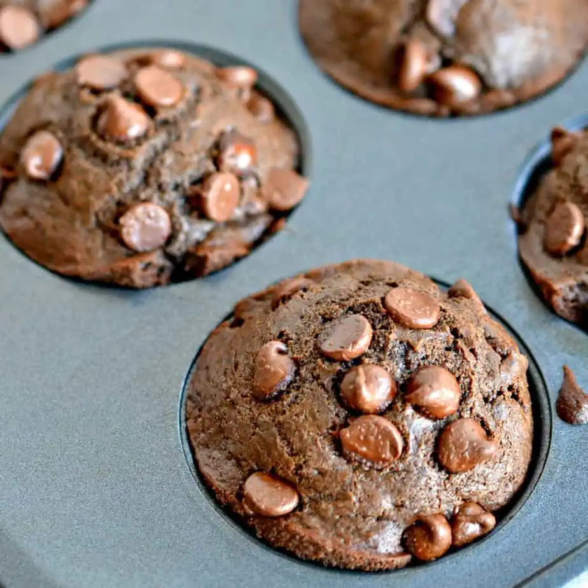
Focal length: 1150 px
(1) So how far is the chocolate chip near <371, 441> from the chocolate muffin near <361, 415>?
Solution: The estimated distance from the chocolate muffin near <361, 415> to the chocolate chip near <371, 441> is 0.005 meters.
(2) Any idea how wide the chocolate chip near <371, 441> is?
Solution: The breadth of the chocolate chip near <371, 441> is about 0.012 meters.
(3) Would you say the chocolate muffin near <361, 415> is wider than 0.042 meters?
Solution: yes
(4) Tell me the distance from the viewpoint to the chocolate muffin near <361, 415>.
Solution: The chocolate muffin near <361, 415> appears at a camera distance of 0.213 meters.
